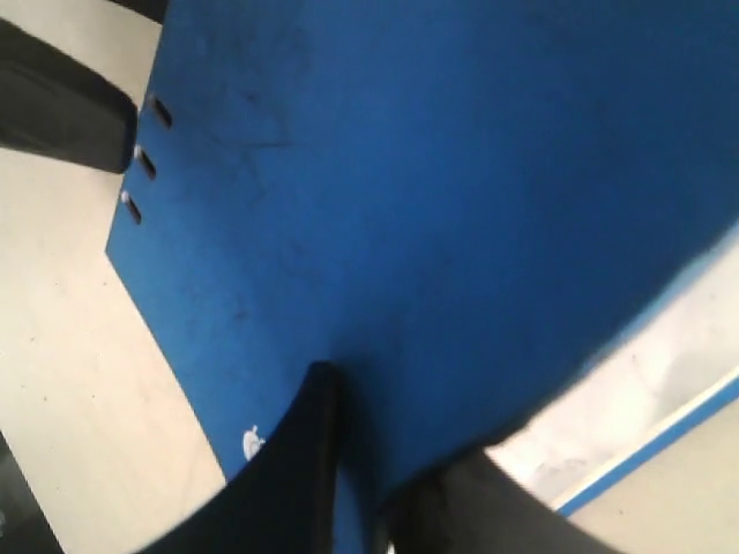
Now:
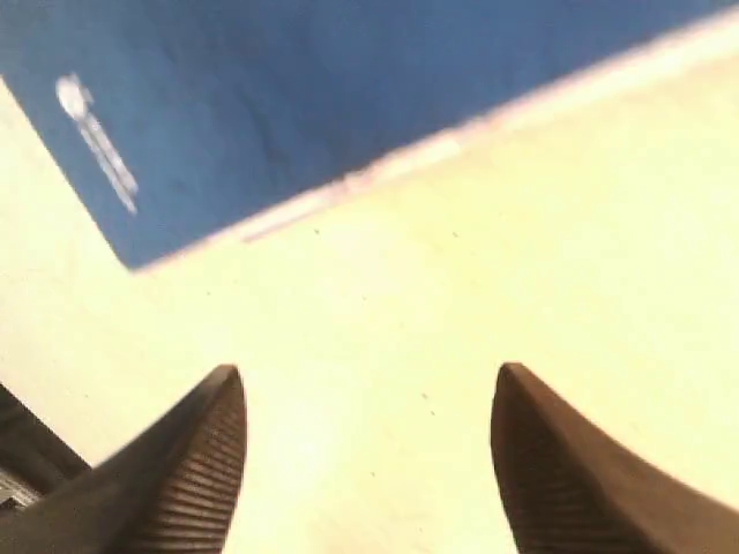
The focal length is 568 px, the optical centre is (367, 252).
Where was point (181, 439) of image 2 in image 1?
on the gripper
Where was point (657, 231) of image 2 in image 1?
out of view
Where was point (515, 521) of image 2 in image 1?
on the gripper
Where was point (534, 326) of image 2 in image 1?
out of view
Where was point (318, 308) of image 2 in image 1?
out of view
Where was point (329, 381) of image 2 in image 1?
out of view
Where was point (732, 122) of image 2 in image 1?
out of view
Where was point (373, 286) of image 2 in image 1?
out of view
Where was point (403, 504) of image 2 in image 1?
out of view
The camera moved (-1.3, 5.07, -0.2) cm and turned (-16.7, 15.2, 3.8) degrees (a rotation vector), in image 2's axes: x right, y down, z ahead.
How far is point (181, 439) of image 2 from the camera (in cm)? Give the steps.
Match in image 1: it moves with the camera, so can't triangulate
Depth ≈ 8.6 cm
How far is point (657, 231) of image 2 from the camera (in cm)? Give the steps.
Match in image 1: out of view, so can't triangulate
Depth ≈ 15.5 cm
